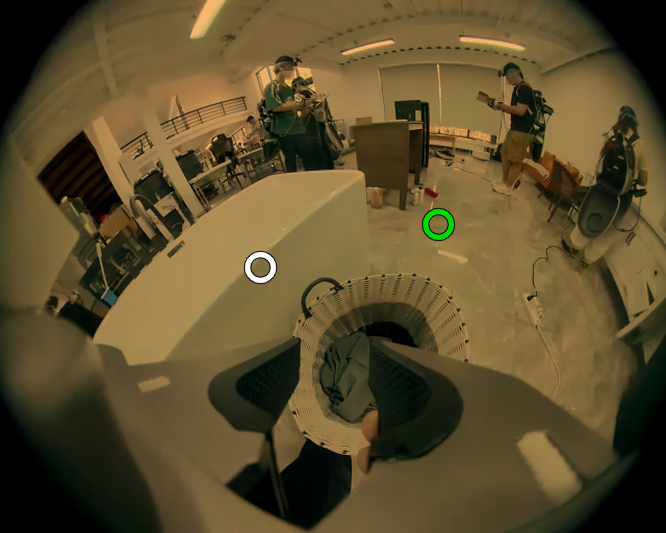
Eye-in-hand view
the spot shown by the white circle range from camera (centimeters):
31.5
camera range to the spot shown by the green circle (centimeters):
118.3
